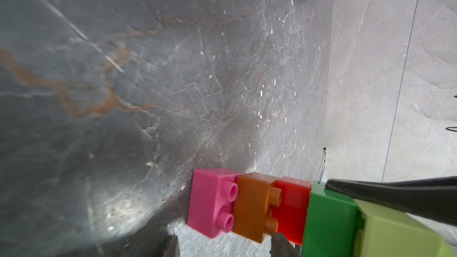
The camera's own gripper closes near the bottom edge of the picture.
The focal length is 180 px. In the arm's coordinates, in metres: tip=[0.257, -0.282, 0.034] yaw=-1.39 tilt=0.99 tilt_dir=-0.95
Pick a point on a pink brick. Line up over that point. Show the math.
Pink brick: pixel (215, 189)
Spot straight below the gripper: (224, 246)
Gap right in the picture ≈ -0.003 m
Gap up in the picture ≈ 0.030 m
Picture right, in the arm's axes = (cos(yaw), sin(yaw)) = (cos(-1.39), sin(-1.39)) = (0.180, -0.984)
Picture up, in the arm's axes = (-sin(yaw), cos(yaw)) = (0.984, 0.180)
Move = gap right × picture right + gap up × picture up = -0.003 × (0.180, -0.984) + 0.030 × (0.984, 0.180) = (0.029, 0.008) m
Goal = tip + move = (0.257, -0.282) + (0.029, 0.008) = (0.286, -0.274) m
Length of the move = √(0.029² + 0.008²) = 0.030 m
Already lined up (within 0.02 m)? 0.030 ≥ 0.02, so no
